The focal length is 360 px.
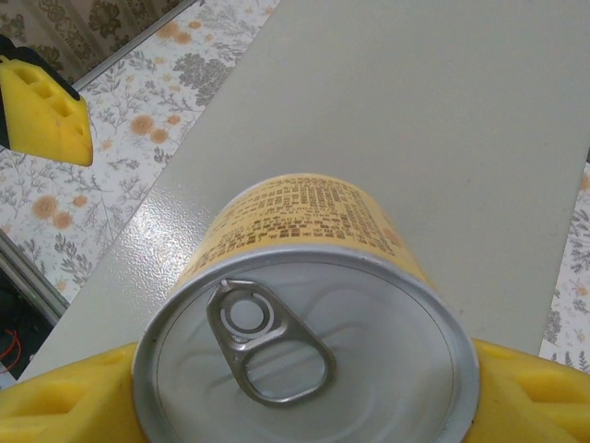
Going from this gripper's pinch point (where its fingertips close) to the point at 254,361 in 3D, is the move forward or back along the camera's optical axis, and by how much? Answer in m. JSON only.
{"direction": "back", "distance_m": 0.019}

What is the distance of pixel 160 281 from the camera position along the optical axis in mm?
175

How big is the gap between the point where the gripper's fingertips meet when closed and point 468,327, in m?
0.109

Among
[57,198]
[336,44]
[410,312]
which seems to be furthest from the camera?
[57,198]

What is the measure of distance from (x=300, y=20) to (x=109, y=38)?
659 millimetres

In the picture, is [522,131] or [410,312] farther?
[522,131]

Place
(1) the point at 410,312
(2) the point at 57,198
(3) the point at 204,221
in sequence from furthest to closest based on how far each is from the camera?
1. (2) the point at 57,198
2. (3) the point at 204,221
3. (1) the point at 410,312

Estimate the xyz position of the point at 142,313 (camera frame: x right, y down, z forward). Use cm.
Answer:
(-7.3, 4.4, 16.9)

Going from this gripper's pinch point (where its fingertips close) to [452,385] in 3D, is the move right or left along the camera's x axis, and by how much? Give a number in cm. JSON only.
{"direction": "right", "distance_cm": 3.1}

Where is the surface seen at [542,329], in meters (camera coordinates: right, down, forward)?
(0.114, 0.051, 0.166)

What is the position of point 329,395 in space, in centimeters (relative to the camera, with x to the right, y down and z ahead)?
(0.7, 3.7, 7.6)

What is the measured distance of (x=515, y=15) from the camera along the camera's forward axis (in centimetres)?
23.4

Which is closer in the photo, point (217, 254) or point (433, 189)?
point (217, 254)

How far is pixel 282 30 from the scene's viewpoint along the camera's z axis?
0.757 feet

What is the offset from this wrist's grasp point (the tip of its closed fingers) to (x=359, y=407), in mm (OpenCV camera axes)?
(12, 4, -16)

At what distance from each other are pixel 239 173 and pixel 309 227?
0.422 feet

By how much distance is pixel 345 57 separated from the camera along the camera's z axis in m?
0.223

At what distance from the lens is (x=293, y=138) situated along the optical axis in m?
0.203

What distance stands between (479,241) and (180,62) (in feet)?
2.145

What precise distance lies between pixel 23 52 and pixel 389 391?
0.254 m

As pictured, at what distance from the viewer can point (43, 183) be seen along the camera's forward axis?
1.915 ft

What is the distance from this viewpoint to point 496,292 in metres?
0.173

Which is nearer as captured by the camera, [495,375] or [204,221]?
[495,375]

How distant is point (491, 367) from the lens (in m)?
0.075

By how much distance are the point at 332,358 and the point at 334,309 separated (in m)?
0.011

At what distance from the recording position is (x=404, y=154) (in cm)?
19.9

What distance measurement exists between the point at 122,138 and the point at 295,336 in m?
0.639
